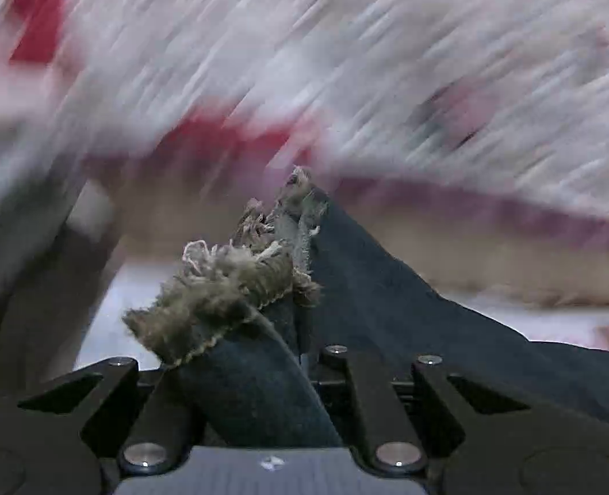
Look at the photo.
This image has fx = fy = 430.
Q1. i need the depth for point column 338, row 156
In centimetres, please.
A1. Approximately 41.5 cm

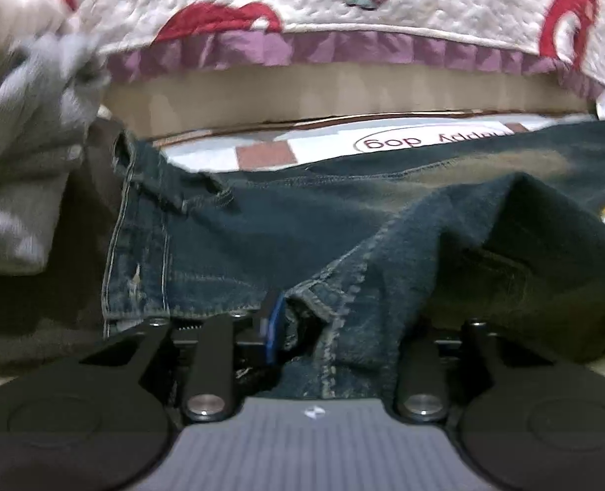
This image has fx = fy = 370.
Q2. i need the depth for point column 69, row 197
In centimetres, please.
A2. Approximately 19.7 cm

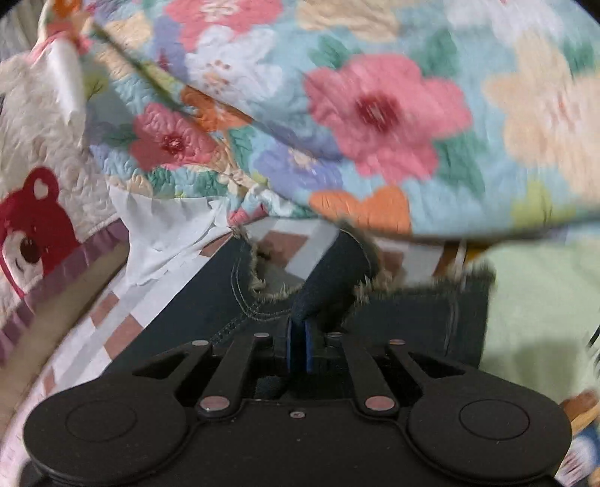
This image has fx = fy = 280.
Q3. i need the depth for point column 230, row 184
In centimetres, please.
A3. Approximately 40.5 cm

